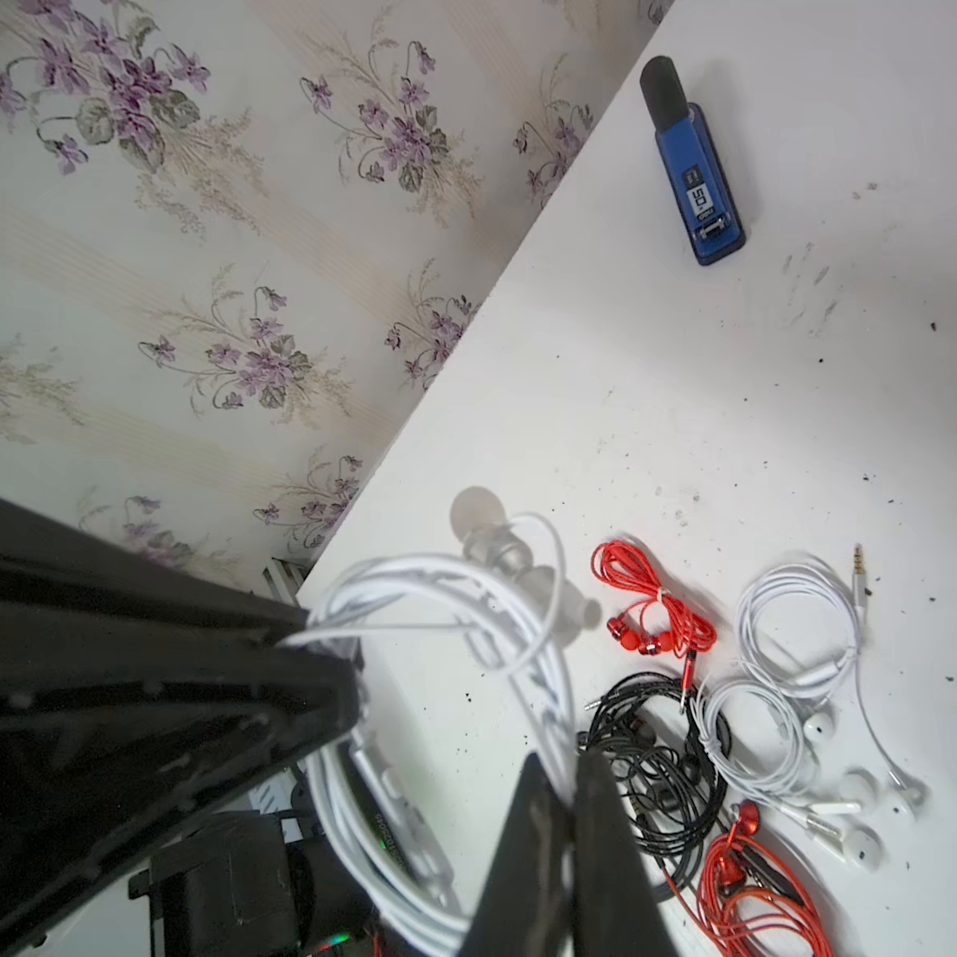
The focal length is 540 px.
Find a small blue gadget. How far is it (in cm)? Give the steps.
Pixel: (686, 147)
Opposite edges: (655, 57), (724, 256)
Span in pixels = √((724 - 655)² + (256 - 57)²) = 211 px
Actual span ≈ 15.3 cm
Distance from the camera = focal length · actual span / span in pixels = 540 · 15.3 / 211 = 39.2 cm
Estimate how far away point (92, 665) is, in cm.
7.9
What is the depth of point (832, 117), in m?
0.384
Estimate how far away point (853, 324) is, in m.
0.334
